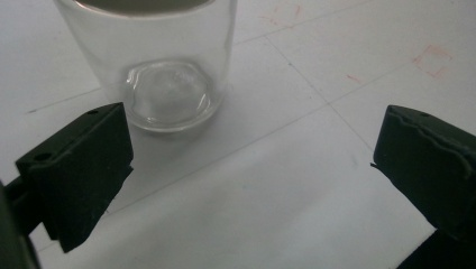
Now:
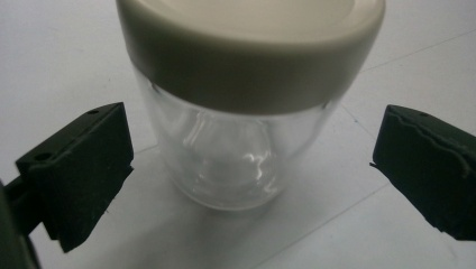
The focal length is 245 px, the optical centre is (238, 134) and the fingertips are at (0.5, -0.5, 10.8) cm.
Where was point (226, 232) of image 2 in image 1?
[170, 148]
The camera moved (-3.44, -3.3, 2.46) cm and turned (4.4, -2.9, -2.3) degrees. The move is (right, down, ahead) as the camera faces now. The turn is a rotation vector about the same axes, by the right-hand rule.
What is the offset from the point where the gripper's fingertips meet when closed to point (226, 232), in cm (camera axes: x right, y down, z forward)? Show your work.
Match in image 1: (170, 148)
Lens distortion: small
With the camera's turn undone = (170, 148) rotated by (-4.4, 2.9, 2.3) degrees = (182, 164)
Parallax in y = 164 - 232 = -68 px
Pixels from centre = 164 - 134 = 30 px
Depth = (focal length * move down - pixels from centre * move ahead) / parallax = (245 * (-3.3) - 30 * 2.46) / (-68) = (-808.5 - 73.8) / (-68) = -882.3 / (-68) = 13.0 cm
Right of the camera = (x - centre x) * depth / focal length = (226 - 238) * 13.0 / 245 = -0.6 cm
Down from the camera = (y - centre y) * depth / focal length = (232 - 134) * 13.0 / 245 = 5.2 cm
From the fingertips = (right, down, depth) - fingertips = (-0.6, 5.2, 13.0) - (0.5, -0.5, 10.8) = (-1.1, 5.7, 2.2) cm
Is that point where the fingertips would close? no
